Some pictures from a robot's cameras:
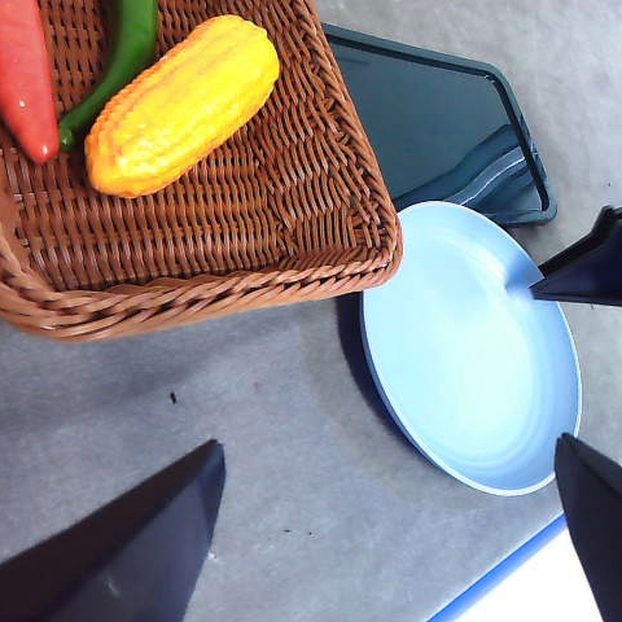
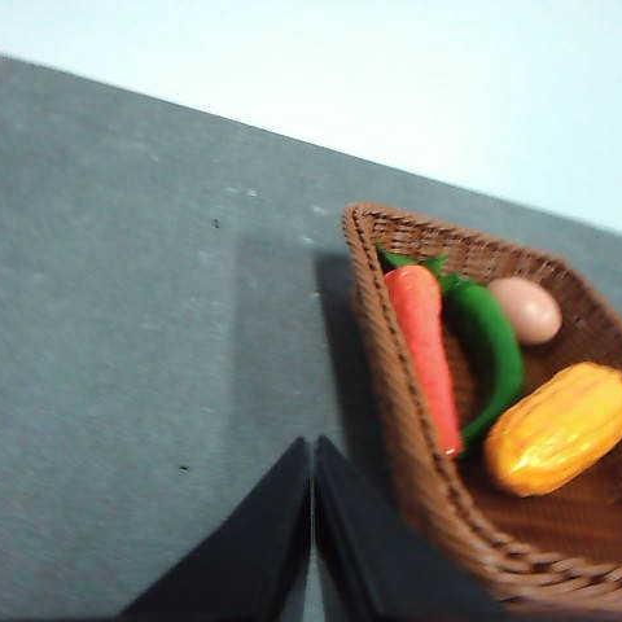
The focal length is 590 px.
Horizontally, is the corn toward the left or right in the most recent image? Right.
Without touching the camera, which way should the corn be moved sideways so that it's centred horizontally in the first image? Right.
